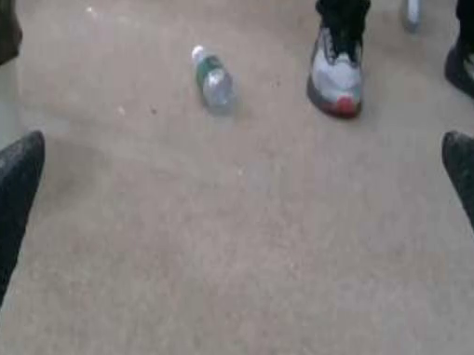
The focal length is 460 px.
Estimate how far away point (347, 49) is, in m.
0.943
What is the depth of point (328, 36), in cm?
95.9
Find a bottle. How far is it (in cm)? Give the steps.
Position in the image: (213, 80)
Edge pixels: (199, 45), (227, 112)
Size in the image = sqrt((227 - 199)^2 + (112 - 45)^2) = 73 px
Real size: about 14.5 cm
Distance = focal length * real size / size in the image = 460 * 14.5 / 73 = 91.4 cm
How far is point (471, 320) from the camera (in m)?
0.563
